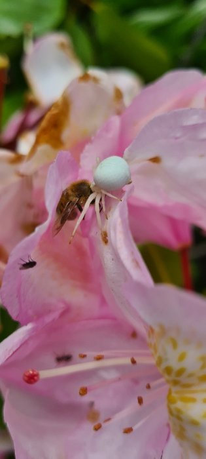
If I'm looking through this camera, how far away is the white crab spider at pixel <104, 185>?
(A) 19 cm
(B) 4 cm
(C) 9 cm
A
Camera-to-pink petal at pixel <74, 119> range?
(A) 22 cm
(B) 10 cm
A
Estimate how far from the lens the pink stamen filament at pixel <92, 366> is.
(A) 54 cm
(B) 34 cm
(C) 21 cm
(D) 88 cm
C
